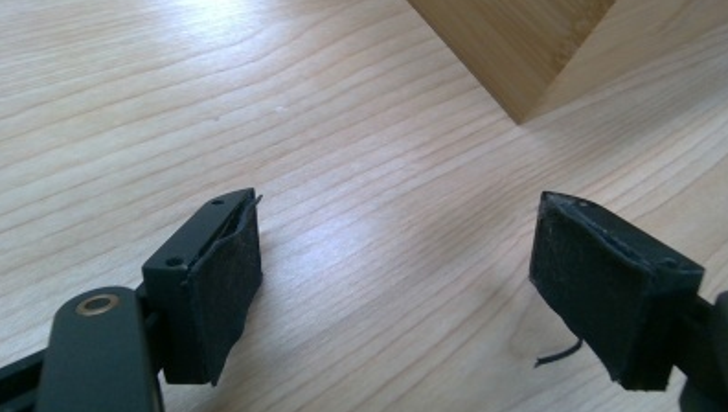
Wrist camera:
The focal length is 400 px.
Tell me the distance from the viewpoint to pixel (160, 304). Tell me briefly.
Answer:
6.2 centimetres from the camera.
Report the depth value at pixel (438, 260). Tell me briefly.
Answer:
It's about 11.4 centimetres away.
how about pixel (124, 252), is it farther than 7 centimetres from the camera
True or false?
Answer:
true
